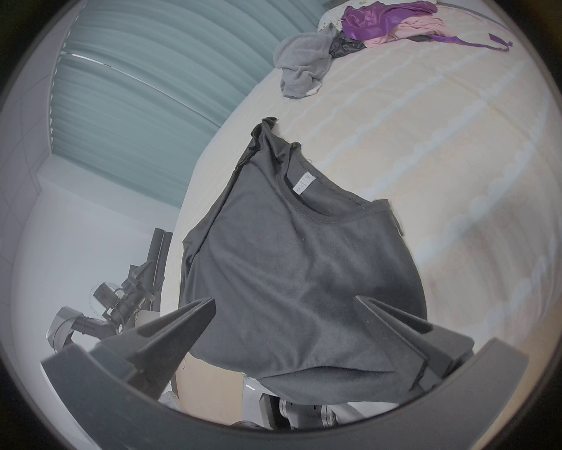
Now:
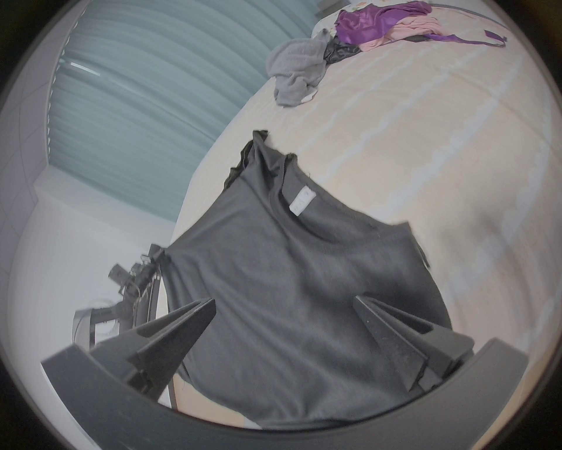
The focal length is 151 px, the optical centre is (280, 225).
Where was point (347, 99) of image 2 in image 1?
[348, 95]
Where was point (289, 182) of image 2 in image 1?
[293, 167]
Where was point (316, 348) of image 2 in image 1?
[312, 300]
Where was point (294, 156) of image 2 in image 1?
[298, 144]
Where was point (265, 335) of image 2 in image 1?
[270, 295]
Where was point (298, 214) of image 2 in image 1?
[299, 193]
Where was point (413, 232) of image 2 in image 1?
[391, 207]
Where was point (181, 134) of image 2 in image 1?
[186, 120]
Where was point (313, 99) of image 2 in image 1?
[317, 92]
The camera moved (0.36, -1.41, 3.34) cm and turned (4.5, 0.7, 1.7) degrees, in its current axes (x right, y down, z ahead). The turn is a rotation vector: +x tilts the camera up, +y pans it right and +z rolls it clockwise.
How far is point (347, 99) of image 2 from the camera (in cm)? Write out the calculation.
Match in image 1: (348, 95)
Lens distortion: too large to triangulate
Depth by eye ≈ 18.0 cm
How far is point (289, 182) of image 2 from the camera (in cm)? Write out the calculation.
Match in image 1: (293, 167)
Lens distortion: small
With the camera's turn undone = (293, 167) rotated by (-4.5, -0.7, -1.7) degrees = (289, 180)
Disparity in y = 180 - 182 = -2 px, too small to triangulate
Depth by eye ≈ 20.2 cm
